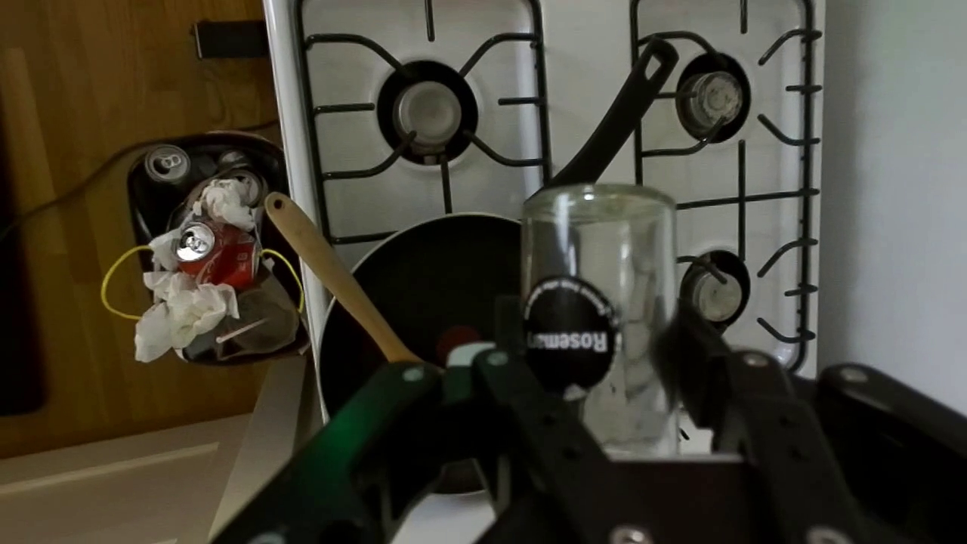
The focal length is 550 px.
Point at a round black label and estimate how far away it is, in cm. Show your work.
Location: (572, 337)
Edges: (567, 276), (576, 385)
Apparent span = √((576 − 567)² + (385 − 276)²) = 109 px
True span ≈ 2.9 cm
Depth = focal length × true span ÷ apparent span = 550 × 2.9 ÷ 109 = 14.6 cm
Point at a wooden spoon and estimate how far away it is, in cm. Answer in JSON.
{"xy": [293, 224], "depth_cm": 40.8}
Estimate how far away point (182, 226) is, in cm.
68.6
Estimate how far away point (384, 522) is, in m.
0.102
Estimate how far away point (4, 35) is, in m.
1.165
